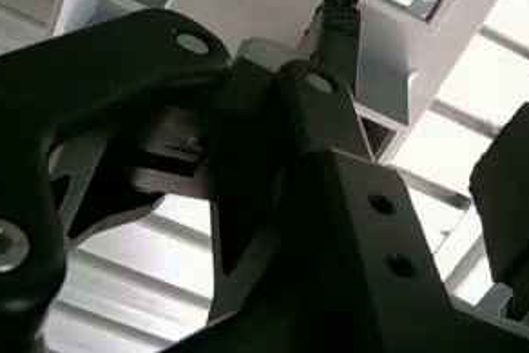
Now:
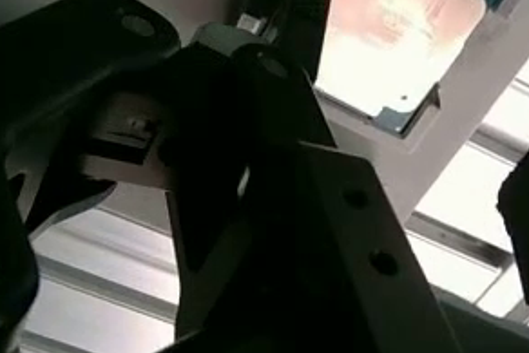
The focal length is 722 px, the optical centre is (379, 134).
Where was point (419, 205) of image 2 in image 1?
[440, 91]
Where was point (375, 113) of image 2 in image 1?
[408, 2]
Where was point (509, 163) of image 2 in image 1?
[513, 54]
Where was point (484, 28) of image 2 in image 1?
out of view
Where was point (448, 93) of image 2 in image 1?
out of view
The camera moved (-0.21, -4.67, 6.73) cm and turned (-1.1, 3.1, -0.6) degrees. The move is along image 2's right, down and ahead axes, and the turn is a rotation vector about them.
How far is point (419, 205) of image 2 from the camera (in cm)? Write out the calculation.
Match in image 1: (440, 91)
Lens distortion: small
Corrected for the turn = (440, 91) rotated by (1.1, -3.1, 0.6) degrees = (401, 78)
Parallax in y = 78 - 205 = -127 px
Pixels from centre = 78 - 134 = -56 px
Depth = (focal length * move down - pixels from centre * move ahead) / parallax = (722 * (-4.67) - (-56) * 6.73) / (-127) = (-3371.74 - (-376.88)) / (-127) = -2994.86 / (-127) = 23.6 cm
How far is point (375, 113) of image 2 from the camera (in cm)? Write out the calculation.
Match in image 1: (408, 2)
Lens distortion: small
Corrected for the turn = (408, 2) rotated by (1.1, -3.1, 0.6) degrees = (370, -12)
Parallax in y = -12 - 113 = -125 px
Pixels from centre = -12 - 134 = -146 px
Depth = (focal length * move down - pixels from centre * move ahead) / parallax = (722 * (-4.67) - (-146) * 6.73) / (-125) = (-3371.74 - (-982.58)) / (-125) = -2389.16 / (-125) = 19.1 cm
